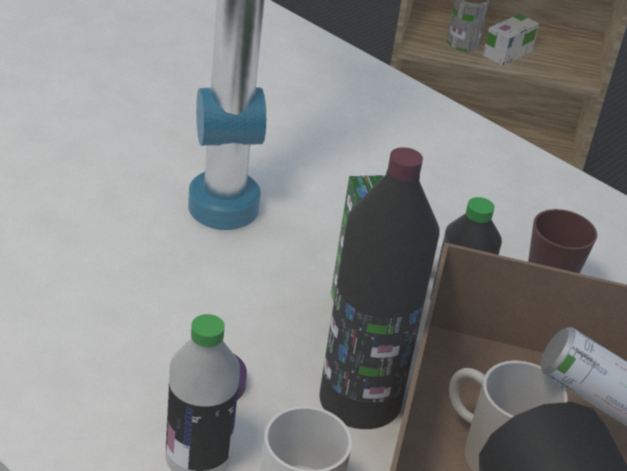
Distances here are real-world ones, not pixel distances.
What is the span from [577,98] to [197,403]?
2292 millimetres

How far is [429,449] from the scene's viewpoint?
4.001ft

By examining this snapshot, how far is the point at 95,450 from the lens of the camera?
117.5 cm

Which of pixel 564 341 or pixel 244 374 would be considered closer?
pixel 564 341

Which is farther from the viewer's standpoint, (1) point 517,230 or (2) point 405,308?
(1) point 517,230

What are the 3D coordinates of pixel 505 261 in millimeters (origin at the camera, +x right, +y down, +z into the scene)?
(206, 28, 1290)

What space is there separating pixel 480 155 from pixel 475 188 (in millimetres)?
81

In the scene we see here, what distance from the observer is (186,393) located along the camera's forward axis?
1089 mm

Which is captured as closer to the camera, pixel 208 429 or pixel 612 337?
pixel 208 429

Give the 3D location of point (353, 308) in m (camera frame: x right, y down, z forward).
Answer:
(0.038, 0.070, 1.146)

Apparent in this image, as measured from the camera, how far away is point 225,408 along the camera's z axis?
1108 millimetres

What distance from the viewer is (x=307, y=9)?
3.66 metres

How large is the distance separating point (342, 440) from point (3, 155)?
65.8 centimetres

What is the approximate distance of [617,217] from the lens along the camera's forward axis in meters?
1.58

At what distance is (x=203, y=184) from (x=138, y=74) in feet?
1.06

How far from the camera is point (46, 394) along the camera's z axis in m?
1.23

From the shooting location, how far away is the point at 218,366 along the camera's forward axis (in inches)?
42.68
